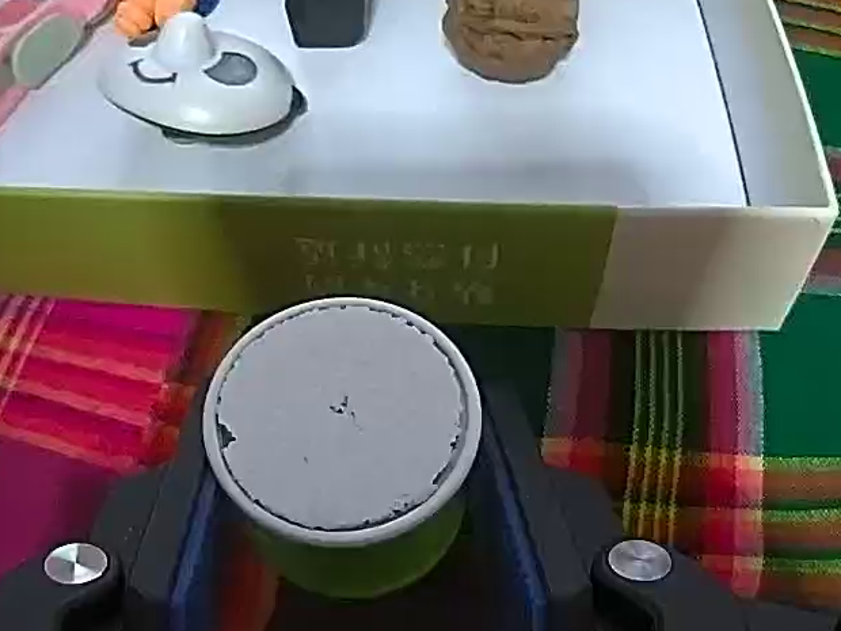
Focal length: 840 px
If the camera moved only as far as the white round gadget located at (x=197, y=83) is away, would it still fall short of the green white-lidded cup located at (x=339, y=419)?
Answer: No.
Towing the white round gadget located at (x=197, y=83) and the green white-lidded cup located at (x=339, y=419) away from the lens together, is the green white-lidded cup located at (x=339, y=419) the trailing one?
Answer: Yes.
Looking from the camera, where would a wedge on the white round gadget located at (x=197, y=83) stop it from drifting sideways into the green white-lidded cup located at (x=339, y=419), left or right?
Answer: Right.
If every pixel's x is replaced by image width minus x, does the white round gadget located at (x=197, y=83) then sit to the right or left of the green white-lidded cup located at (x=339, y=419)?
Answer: Right.
